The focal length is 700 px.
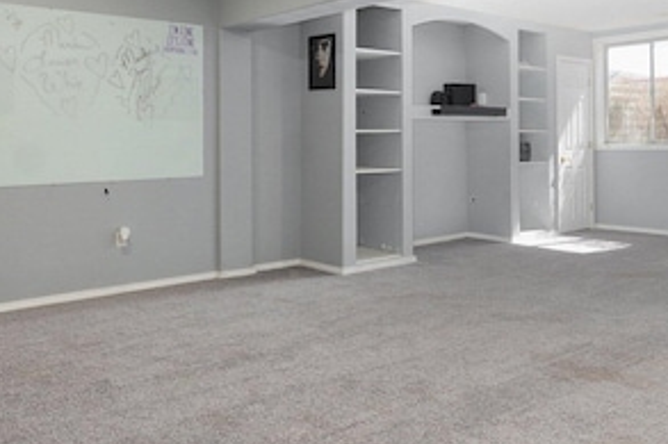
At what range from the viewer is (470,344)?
3.77 meters

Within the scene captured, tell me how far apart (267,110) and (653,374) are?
12.9ft

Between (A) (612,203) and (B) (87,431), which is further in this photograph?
(A) (612,203)

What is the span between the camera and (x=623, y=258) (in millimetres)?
6136

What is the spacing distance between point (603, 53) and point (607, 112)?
73 centimetres

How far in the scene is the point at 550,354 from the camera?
3549mm

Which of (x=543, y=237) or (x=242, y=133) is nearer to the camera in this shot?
(x=242, y=133)

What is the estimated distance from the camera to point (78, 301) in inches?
206

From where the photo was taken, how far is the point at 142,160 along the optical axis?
5.52 meters

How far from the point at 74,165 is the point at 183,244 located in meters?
1.04

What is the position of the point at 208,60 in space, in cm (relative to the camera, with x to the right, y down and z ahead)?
(-100, -134, 576)

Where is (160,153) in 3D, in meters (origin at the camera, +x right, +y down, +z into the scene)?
(-1.31, -0.55, 5.59)

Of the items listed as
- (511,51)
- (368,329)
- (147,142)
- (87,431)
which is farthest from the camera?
(511,51)

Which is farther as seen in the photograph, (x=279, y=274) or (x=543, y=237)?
(x=543, y=237)

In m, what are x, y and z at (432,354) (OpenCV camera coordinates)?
(0.52, 0.67, 3.64)

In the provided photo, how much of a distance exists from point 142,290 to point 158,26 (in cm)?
202

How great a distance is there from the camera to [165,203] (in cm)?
566

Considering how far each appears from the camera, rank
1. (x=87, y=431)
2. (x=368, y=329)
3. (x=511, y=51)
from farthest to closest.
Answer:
(x=511, y=51), (x=368, y=329), (x=87, y=431)

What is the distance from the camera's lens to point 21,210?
16.7ft

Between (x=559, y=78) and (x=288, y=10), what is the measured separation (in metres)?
3.97

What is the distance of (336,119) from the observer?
5782mm

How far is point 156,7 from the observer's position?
18.1 ft

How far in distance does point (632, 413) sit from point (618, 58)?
20.5 ft
